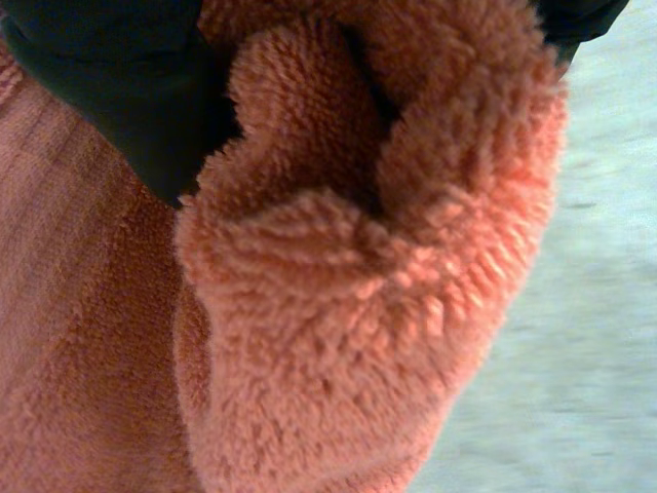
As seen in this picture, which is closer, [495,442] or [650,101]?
[495,442]

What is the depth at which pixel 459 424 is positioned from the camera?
45.7cm

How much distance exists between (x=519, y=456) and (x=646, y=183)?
375mm

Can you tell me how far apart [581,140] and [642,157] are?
0.245 ft

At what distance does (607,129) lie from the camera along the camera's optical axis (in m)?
0.548

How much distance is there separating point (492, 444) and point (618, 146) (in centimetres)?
42.0

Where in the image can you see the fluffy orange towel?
[349,288]

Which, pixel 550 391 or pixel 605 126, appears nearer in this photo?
pixel 550 391

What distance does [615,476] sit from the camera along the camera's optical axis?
0.414 meters

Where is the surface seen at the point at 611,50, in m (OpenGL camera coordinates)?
(0.422, 0.283, -0.590)

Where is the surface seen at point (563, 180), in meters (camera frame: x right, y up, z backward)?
(0.317, 0.084, -0.535)

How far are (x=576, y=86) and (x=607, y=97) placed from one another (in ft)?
0.139

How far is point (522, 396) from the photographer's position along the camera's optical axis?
0.455m

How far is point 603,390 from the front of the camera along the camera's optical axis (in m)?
0.442

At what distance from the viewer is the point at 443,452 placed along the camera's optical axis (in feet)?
1.478

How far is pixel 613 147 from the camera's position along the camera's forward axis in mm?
537

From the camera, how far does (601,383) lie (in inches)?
17.51
